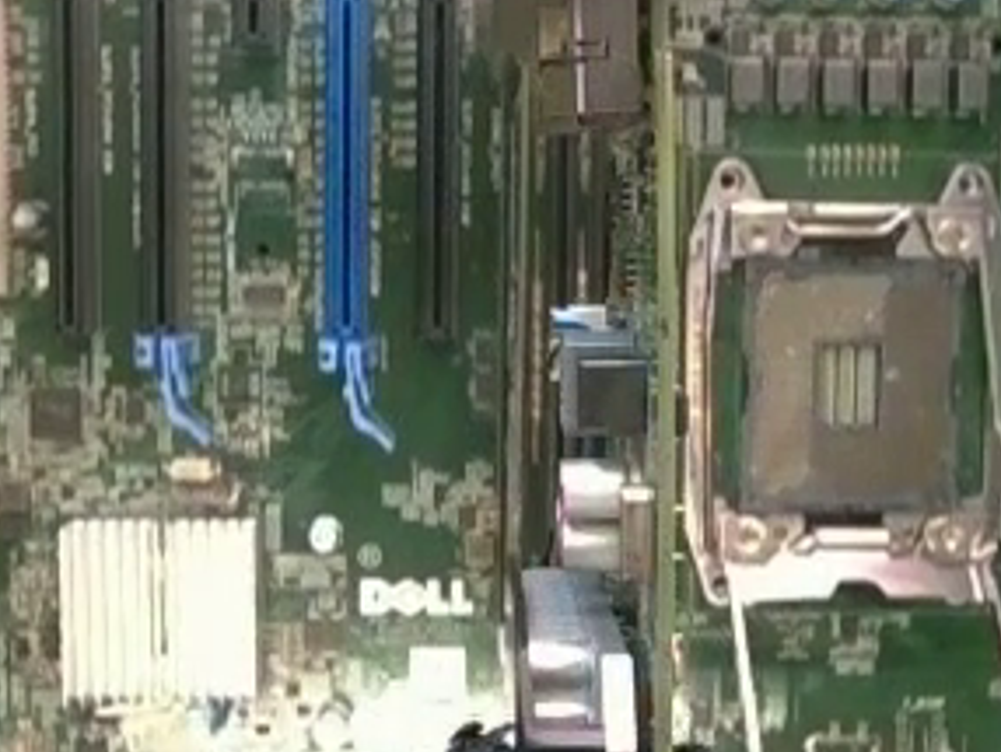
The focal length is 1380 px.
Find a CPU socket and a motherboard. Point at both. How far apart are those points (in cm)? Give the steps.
CPU socket: pixel (859, 473), depth ≈ 32.1 cm
Motherboard: pixel (197, 176), depth ≈ 31.2 cm
Difference across the image ≈ 16.6 cm
Depth difference = 32.1 − 31.2 = 0.9 cm
Distance = √(difference across the image² + depth difference²) = √(16.6² + 0.9²) = 16.6 cm
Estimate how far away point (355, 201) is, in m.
0.304
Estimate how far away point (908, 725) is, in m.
0.329
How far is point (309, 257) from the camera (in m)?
0.314
